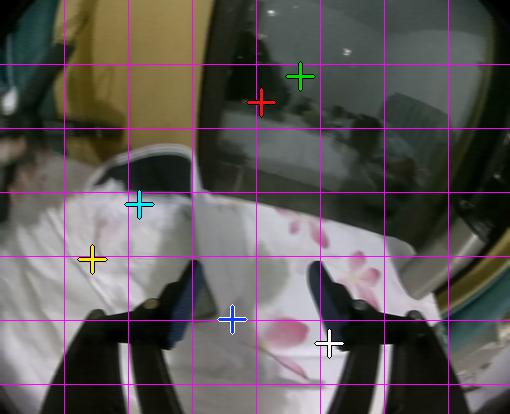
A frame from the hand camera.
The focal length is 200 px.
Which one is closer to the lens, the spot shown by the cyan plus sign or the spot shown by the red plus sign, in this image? the spot shown by the cyan plus sign
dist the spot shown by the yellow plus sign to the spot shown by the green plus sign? 52.5 centimeters
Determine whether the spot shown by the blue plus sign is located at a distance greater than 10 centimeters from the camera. yep
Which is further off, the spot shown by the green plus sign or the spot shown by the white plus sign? the spot shown by the green plus sign
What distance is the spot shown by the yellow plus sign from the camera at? 18.7 centimeters
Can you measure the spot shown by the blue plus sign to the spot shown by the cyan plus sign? 21.5 centimeters
